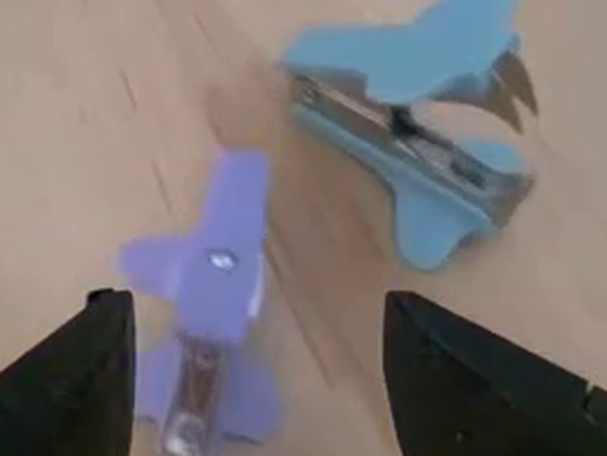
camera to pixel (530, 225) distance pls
Roughly 17.1cm from the viewpoint.
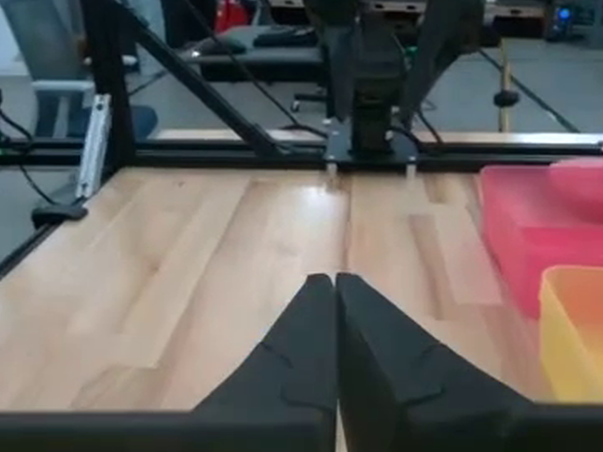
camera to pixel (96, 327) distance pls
Roughly 44.5cm from the viewpoint.
